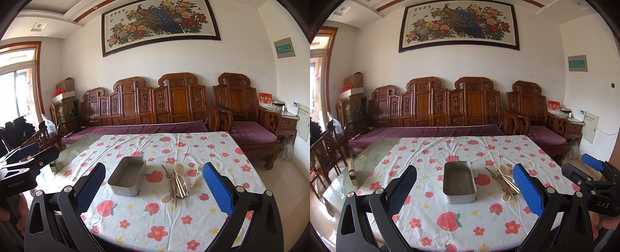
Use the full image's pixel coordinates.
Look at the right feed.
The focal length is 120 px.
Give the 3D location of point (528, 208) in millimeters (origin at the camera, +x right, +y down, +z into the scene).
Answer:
(235, 285, 331)

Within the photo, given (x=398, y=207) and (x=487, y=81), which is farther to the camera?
(x=487, y=81)

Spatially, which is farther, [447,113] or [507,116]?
[447,113]

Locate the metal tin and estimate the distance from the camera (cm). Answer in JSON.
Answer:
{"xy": [459, 182], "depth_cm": 49.0}

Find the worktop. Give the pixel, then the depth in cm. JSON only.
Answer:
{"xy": [430, 223], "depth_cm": 29.6}

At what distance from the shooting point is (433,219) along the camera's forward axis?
310mm

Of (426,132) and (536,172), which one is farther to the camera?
(426,132)

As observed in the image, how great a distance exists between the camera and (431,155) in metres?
0.69

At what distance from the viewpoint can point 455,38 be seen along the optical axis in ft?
4.19

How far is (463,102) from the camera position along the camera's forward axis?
1530 mm

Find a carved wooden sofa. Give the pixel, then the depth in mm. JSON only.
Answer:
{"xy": [434, 108], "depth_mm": 1533}

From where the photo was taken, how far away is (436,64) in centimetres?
142.2

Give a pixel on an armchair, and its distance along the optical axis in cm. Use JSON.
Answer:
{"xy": [539, 116], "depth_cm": 154.7}

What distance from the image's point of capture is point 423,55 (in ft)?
4.48

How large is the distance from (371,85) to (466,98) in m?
1.64

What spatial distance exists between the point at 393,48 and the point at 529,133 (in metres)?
2.27

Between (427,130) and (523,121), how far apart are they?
43.17 inches

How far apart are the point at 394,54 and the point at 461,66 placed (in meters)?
1.10

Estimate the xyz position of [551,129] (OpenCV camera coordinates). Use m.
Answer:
(1.261, -0.029, 1.402)

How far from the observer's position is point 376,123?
1532mm

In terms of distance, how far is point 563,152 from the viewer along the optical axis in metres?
1.09
